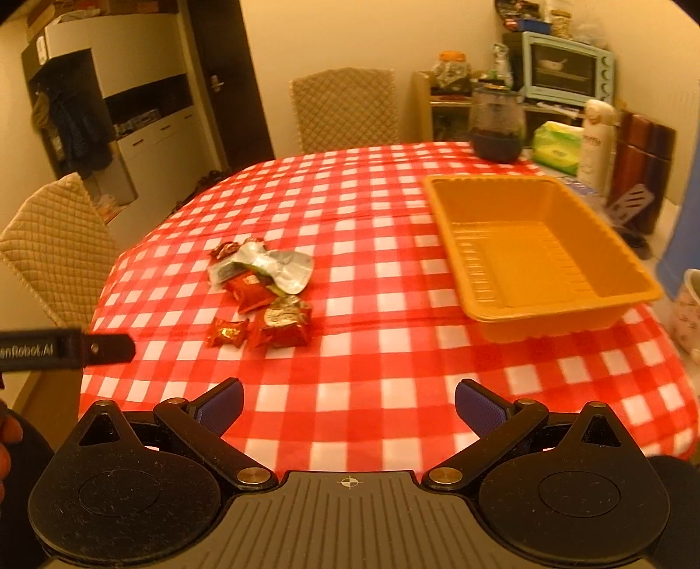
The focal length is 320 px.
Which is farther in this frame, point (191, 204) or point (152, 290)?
point (191, 204)

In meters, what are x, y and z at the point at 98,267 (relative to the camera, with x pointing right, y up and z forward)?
(-0.854, 0.120, 0.878)

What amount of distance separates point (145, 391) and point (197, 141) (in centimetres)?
315.7

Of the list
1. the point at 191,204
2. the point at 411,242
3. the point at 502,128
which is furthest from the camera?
the point at 191,204

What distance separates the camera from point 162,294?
42.4 centimetres

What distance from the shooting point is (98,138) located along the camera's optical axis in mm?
1556

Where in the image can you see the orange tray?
[564, 301]

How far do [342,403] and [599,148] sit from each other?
2.002 feet

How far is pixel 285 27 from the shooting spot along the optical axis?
1.096 meters

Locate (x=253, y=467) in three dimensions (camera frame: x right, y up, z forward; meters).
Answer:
(-0.020, -0.035, 0.060)

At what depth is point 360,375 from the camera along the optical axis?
282mm

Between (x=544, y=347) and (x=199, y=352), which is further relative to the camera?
(x=199, y=352)

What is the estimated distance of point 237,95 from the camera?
2629 millimetres

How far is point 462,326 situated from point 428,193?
0.174 meters

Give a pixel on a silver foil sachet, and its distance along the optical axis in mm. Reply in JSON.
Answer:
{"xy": [280, 267], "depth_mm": 378}

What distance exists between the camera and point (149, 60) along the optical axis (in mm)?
1791

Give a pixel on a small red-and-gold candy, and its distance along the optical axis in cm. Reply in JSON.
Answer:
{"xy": [228, 333], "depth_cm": 32.6}

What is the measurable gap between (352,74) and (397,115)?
0.255 metres

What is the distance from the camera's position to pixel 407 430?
0.238 m

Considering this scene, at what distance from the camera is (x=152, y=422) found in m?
0.077
